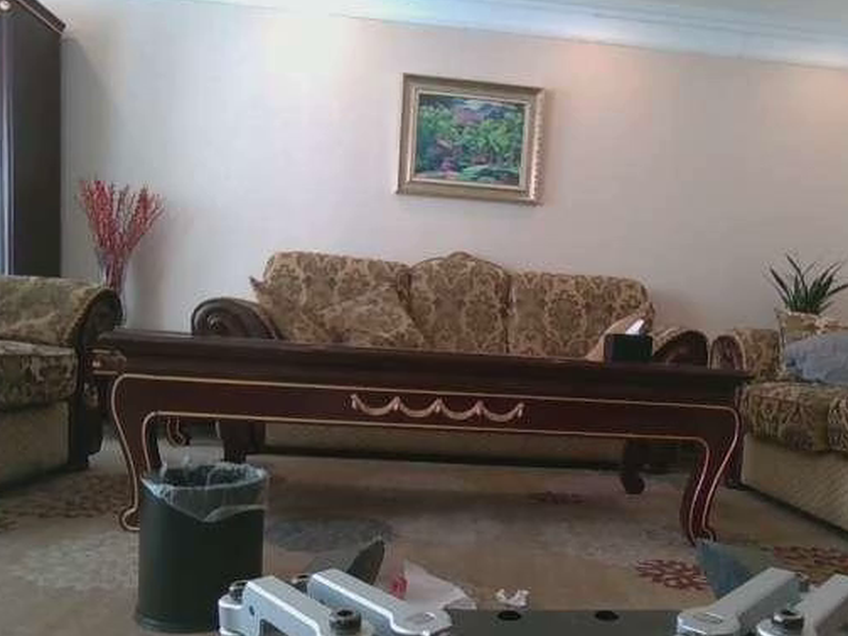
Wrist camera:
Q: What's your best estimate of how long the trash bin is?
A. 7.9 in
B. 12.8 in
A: B. 12.8 in
